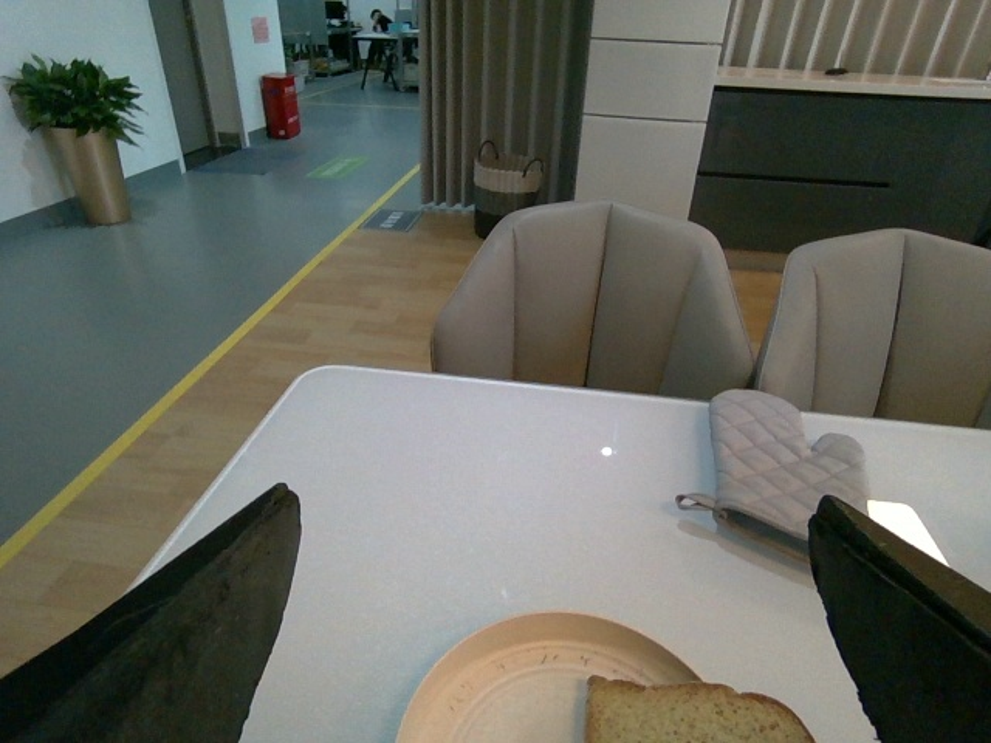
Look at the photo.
Input: Should the gripper go up or down in the onboard camera view so it's aimed squarely at the bread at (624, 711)?
a: up
b: down
Output: b
Input: what is distance of the bread to the camera
a: 0.40 metres
b: 0.84 metres
c: 1.79 metres
Output: a
Input: Which vertical way does the arm shift, in its camera's picture, to aim straight at the plate at (511, 681)?
a: down
b: up
Output: a
Input: What's the remaining forward stroke to the plate at (511, 681)?
a: 0.19 metres
b: 0.32 metres
c: 0.52 metres
d: 0.12 metres
Output: a
